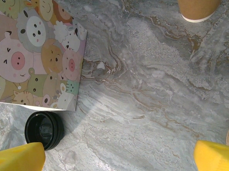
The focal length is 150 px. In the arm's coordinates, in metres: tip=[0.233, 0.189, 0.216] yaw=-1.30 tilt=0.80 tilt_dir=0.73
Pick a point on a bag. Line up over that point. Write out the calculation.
Bag: at (36, 52)
Spot straight below the gripper: (166, 137)
Offset right in the image ≈ -0.179 m
Offset up in the image ≈ 0.142 m
Image right, in the arm's axes = (cos(yaw), sin(yaw)) = (cos(-1.30), sin(-1.30)) = (0.267, -0.964)
Image up, in the arm's axes = (-sin(yaw), cos(yaw)) = (0.964, 0.267)
Move = offset right × image right + offset up × image up = -0.179 × (0.267, -0.964) + 0.142 × (0.964, 0.267) = (0.089, 0.210) m
Goal = tip + move = (0.233, 0.189) + (0.089, 0.210) = (0.322, 0.399) m
Length of the move = √(0.089² + 0.210²) = 0.228 m
Already lined up (within 0.02 m)? 0.228 ≥ 0.02, so no
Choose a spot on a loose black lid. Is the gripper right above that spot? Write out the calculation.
Loose black lid: at (44, 129)
Spot straight below the gripper: (166, 137)
Offset right in the image ≈ -0.275 m
Offset up in the image ≈ 0.018 m
Image right, in the arm's axes = (cos(yaw), sin(yaw)) = (cos(-1.30), sin(-1.30)) = (0.267, -0.964)
Image up, in the arm's axes = (-sin(yaw), cos(yaw)) = (0.964, 0.267)
Move = offset right × image right + offset up × image up = -0.275 × (0.267, -0.964) + 0.018 × (0.964, 0.267) = (-0.056, 0.270) m
Goal = tip + move = (0.233, 0.189) + (-0.056, 0.270) = (0.177, 0.459) m
Length of the move = √((-0.056)² + 0.270²) = 0.276 m
Lined up (within 0.02 m)? 0.276 ≥ 0.02, so no
